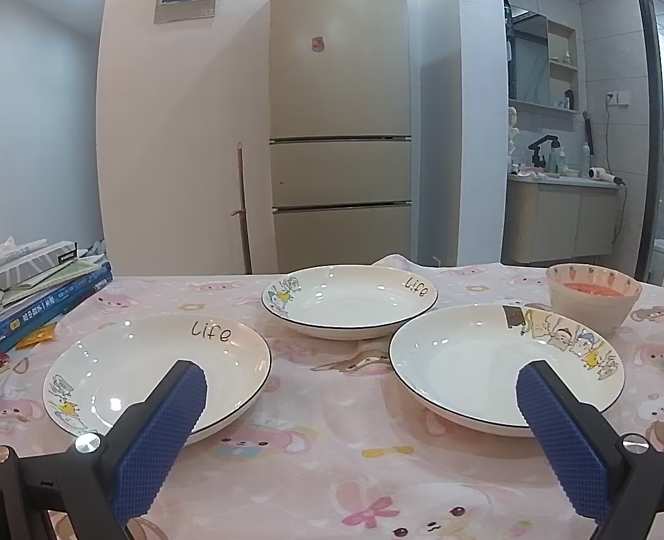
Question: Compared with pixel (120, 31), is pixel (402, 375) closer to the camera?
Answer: Yes.

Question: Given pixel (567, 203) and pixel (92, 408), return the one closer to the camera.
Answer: pixel (92, 408)

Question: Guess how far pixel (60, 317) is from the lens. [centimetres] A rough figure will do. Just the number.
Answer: 42

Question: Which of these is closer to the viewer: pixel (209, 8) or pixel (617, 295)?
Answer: pixel (617, 295)

